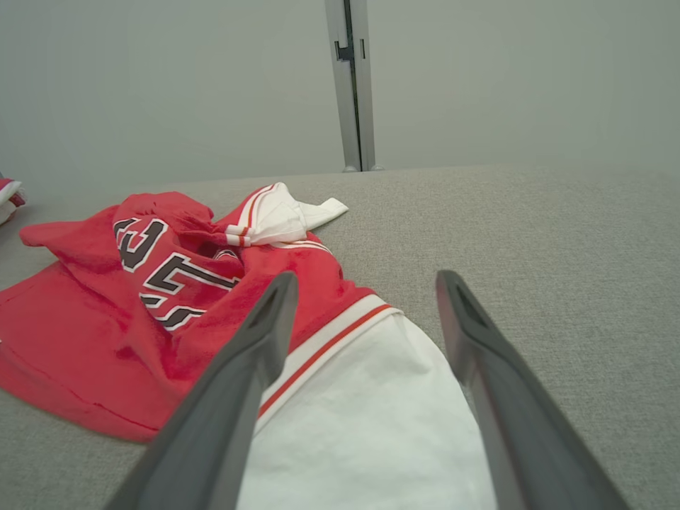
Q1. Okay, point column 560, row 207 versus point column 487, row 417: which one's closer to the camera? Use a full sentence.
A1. Between point column 560, row 207 and point column 487, row 417, the one more in the foreground is point column 487, row 417.

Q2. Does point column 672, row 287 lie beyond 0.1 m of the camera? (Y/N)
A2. Y

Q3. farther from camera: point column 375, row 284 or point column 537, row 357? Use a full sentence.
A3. Given point column 375, row 284 and point column 537, row 357, the farther one from the lens is point column 375, row 284.

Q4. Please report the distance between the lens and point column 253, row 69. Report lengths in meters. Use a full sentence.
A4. Point column 253, row 69 appears at a camera distance of 0.746 m.

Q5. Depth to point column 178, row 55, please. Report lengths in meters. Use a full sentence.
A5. The camera sees point column 178, row 55 at a depth of 0.746 m.

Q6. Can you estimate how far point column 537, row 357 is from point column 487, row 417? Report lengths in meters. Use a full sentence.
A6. As the crow flies, point column 487, row 417 to point column 537, row 357 is 0.175 m.

